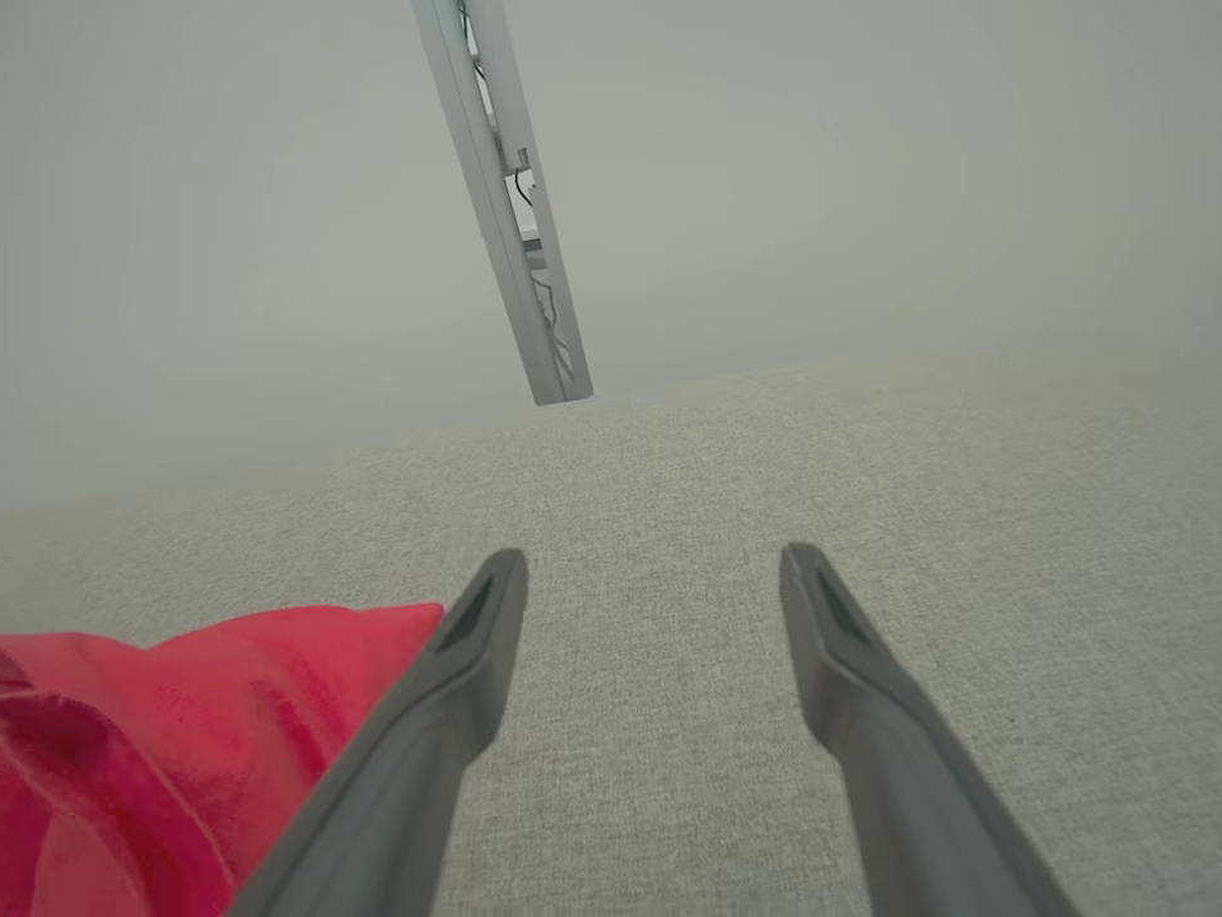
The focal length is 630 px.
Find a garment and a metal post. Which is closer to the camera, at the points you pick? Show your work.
Garment: at (84, 750), depth ≈ 12.3 cm
Metal post: at (507, 205), depth ≈ 62.6 cm
Comparison: 12.3 < 62.6
Answer: garment
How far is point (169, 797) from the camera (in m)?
0.13
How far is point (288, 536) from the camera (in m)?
0.32
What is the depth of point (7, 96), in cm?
54.6
